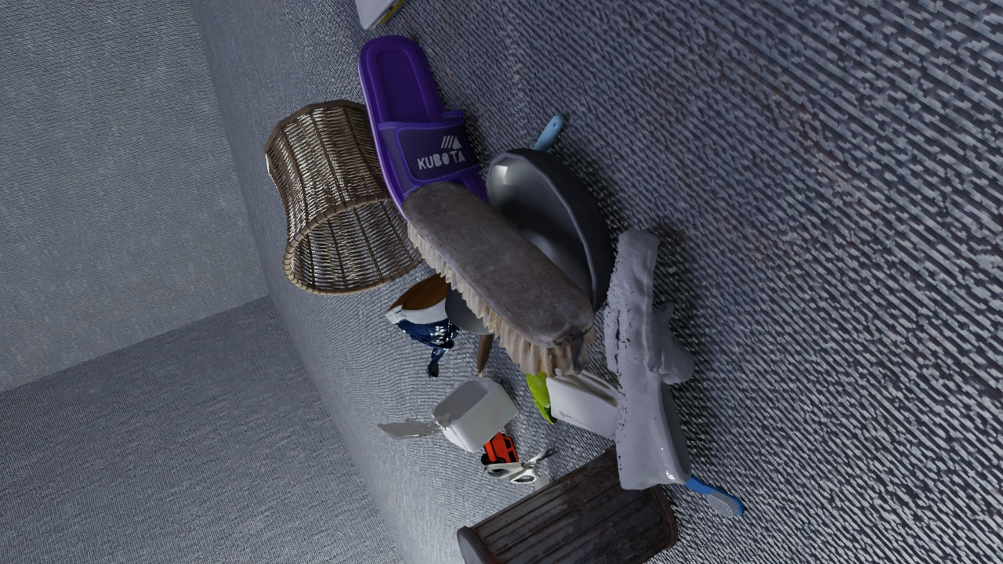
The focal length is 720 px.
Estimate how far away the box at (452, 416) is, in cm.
102.7
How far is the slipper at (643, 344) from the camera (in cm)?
61.2
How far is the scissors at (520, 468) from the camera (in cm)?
100.9
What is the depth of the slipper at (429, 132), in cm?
82.8
